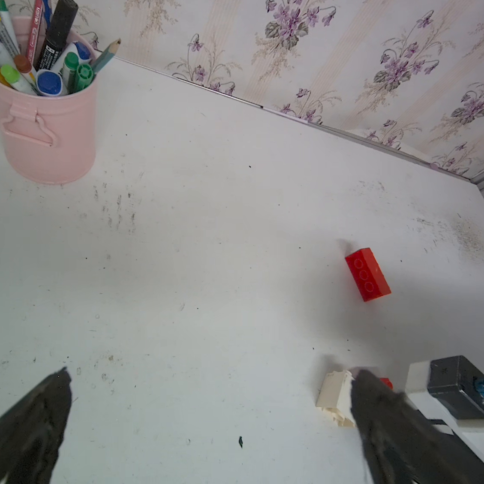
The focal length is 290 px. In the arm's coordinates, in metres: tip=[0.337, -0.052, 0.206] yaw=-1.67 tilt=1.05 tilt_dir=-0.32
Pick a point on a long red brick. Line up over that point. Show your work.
Long red brick: at (366, 274)
Spot straight below the gripper: (130, 399)
Gap right in the picture: about 0.302 m
Gap up in the picture: about 0.144 m
Picture right, in the arm's axes = (cos(yaw), sin(yaw)) = (cos(-1.67), sin(-1.67)) = (-0.099, -0.995)
Picture up, in the arm's axes = (-sin(yaw), cos(yaw)) = (0.995, -0.099)
Move = gap right * picture right + gap up * picture up = 0.302 * (-0.099, -0.995) + 0.144 * (0.995, -0.099) = (0.113, -0.315) m
New position = tip + move = (0.337, -0.052) + (0.113, -0.315) = (0.450, -0.367) m
Length of the move = sqrt(0.113^2 + (-0.315)^2) = 0.335 m
Already lined up (within 0.02 m)? 0.335 >= 0.02, so no
